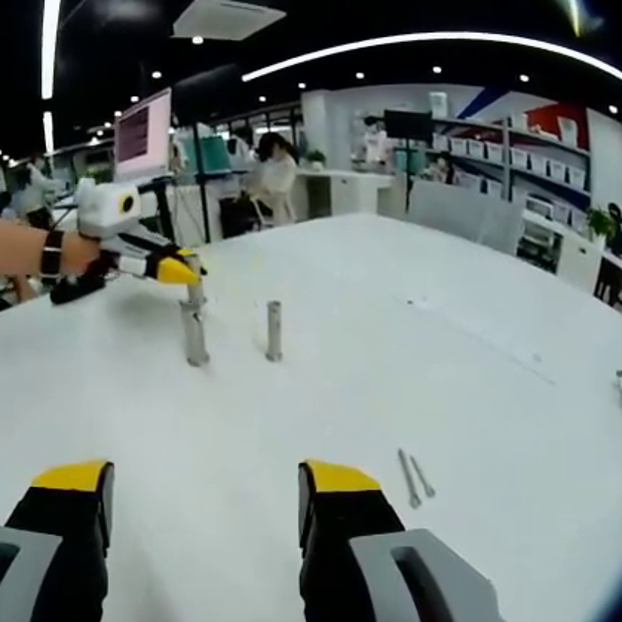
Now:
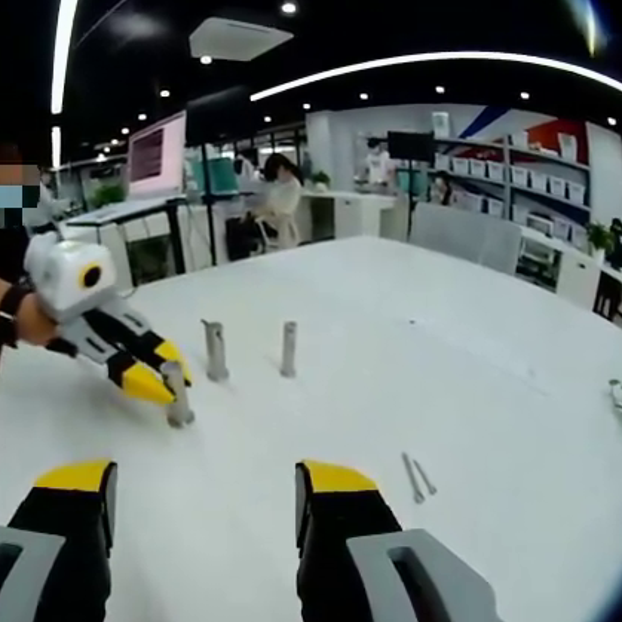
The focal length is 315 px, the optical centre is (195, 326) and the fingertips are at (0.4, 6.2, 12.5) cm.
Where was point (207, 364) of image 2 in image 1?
[186, 348]
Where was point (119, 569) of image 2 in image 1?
[116, 565]
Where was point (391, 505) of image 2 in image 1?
[393, 505]
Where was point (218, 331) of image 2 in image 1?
[196, 313]
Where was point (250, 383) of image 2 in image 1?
[235, 367]
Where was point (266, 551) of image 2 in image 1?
[265, 540]
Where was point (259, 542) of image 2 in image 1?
[256, 530]
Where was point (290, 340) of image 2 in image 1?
[275, 321]
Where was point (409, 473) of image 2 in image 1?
[405, 472]
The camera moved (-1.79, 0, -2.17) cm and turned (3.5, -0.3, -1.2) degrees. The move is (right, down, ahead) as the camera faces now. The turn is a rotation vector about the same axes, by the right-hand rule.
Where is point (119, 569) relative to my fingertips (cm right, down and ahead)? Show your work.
Same point in image 1: (116, 565)
Lens distortion: too large to triangulate
Estimated depth ≈ 15.9 cm
Right of the camera ≈ -5.1 cm
Down from the camera ≈ 16.2 cm
Offset = (right, down, depth) − fingertips = (-5.1, 16.2, 15.9) − (0.4, 6.2, 12.5) = (-5.5, 10.0, 3.4) cm
Would the fingertips close on that exact spot? no
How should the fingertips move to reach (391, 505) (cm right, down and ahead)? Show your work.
Same point in image 1: (393, 505)
Lens distortion: too large to triangulate
Estimated depth ≈ 17.2 cm
Right of the camera ≈ 14.5 cm
Down from the camera ≈ 13.3 cm
Offset = (right, down, depth) − fingertips = (14.5, 13.3, 17.2) − (0.4, 6.2, 12.5) = (14.1, 7.1, 4.7) cm
Would the fingertips close on that exact spot? no
